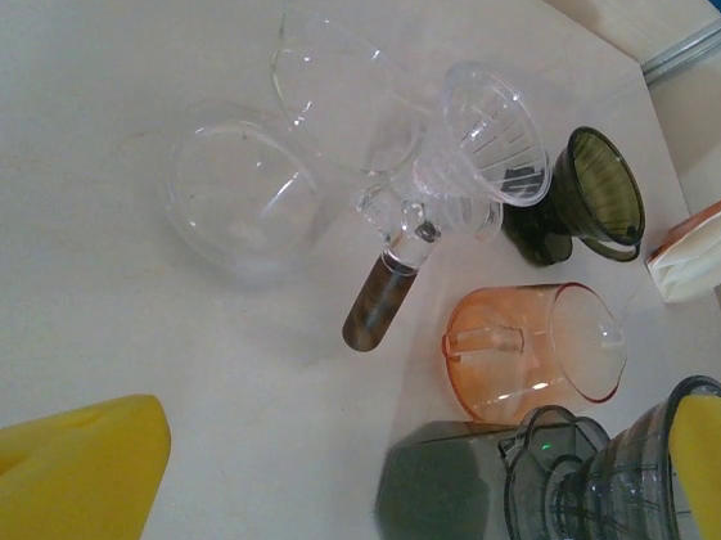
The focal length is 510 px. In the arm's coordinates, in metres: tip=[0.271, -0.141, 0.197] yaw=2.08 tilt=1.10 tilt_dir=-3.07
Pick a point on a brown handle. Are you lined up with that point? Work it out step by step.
Brown handle: pixel (387, 286)
Where the gripper would land if it went straight down: (152, 469)
Offset right in the image: about 0.067 m
Offset up in the image: about 0.077 m
Image right, in the arm's axes = (cos(yaw), sin(yaw)) = (cos(2.08), sin(2.08)) = (-0.487, 0.873)
Image up, in the arm's axes = (-sin(yaw), cos(yaw)) = (-0.873, -0.487)
Move = offset right * image right + offset up * image up = 0.067 * (-0.487, 0.873) + 0.077 * (-0.873, -0.487) = (-0.100, 0.021) m
New position = tip + move = (0.271, -0.141) + (-0.100, 0.021) = (0.171, -0.120) m
Length of the move = sqrt((-0.100)^2 + 0.021^2) = 0.102 m
Lined up (within 0.02 m)? 0.102 >= 0.02, so no
